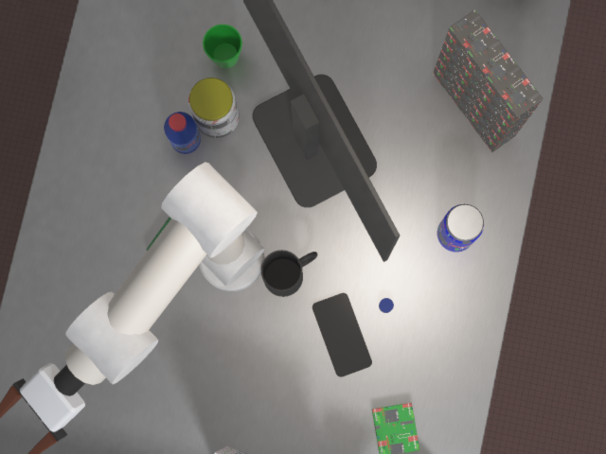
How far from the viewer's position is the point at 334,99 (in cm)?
237.3

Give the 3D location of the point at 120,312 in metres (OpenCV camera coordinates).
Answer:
(-0.260, 0.122, 1.793)

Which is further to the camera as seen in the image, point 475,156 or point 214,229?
point 475,156

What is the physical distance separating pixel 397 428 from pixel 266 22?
0.76 meters

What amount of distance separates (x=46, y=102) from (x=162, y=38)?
89.3 centimetres

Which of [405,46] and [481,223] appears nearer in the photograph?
[481,223]

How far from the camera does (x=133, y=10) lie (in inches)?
94.94

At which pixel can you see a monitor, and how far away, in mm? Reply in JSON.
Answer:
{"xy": [314, 129], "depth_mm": 2125}

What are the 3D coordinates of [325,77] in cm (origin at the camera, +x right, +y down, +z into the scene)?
(4.2, -28.4, 238.0)

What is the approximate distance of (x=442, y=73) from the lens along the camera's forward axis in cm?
232.1

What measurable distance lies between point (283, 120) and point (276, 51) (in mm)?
202

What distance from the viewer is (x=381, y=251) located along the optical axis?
2.18 metres

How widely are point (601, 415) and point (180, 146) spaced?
4.536 ft

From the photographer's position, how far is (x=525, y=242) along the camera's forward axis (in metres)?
3.15

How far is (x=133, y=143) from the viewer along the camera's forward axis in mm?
2375

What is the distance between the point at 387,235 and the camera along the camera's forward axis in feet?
6.51

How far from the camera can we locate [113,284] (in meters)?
2.34

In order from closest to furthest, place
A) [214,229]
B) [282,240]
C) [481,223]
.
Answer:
[214,229]
[481,223]
[282,240]
